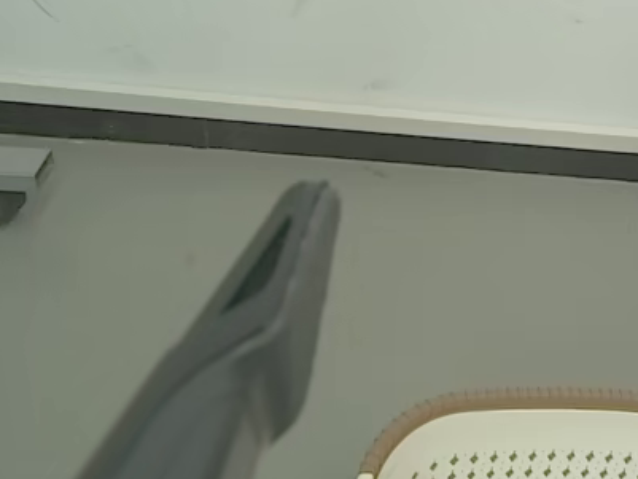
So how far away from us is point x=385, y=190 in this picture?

0.856 m.

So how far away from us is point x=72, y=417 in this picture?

0.667 m.

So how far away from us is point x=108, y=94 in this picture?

0.875 m.

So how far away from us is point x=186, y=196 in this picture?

0.851 m.

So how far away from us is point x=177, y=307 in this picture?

0.743 m.

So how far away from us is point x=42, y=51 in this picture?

0.861 m.

